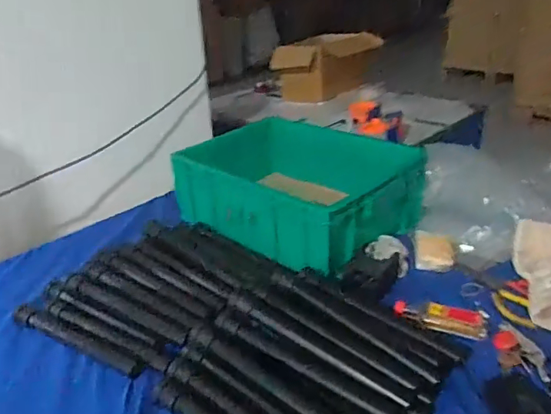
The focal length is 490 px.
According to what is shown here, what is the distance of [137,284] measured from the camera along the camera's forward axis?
2.502 feet

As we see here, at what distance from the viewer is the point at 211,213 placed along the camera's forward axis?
97.6 cm

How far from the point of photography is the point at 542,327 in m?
0.706

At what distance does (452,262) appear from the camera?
32.25 inches

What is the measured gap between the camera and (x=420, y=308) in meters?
0.731

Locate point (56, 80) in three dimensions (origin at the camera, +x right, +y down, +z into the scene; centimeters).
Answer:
(-52.9, -30.6, 116.1)

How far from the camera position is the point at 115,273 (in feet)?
2.557

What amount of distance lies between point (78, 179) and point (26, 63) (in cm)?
29.8

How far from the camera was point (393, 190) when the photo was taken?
86.0cm

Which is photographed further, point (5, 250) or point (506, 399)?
point (5, 250)

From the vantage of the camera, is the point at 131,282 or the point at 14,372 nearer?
the point at 14,372

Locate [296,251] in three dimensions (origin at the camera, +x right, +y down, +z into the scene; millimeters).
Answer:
(34, 73, 819)

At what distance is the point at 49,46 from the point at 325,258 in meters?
0.848

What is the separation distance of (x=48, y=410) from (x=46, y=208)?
691mm

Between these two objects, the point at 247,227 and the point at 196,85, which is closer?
the point at 247,227

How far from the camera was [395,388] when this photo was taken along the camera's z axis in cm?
57.1

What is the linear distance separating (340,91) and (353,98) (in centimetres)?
6.7

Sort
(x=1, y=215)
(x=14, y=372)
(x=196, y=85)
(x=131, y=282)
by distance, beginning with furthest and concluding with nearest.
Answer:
(x=196, y=85) > (x=1, y=215) > (x=131, y=282) > (x=14, y=372)

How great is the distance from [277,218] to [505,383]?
394 millimetres

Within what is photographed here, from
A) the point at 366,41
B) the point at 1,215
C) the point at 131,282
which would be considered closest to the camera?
the point at 131,282

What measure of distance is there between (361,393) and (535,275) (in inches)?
14.63

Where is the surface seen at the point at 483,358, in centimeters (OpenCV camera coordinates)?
(26.4, 19.3, 64.5)

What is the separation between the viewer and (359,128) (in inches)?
56.54
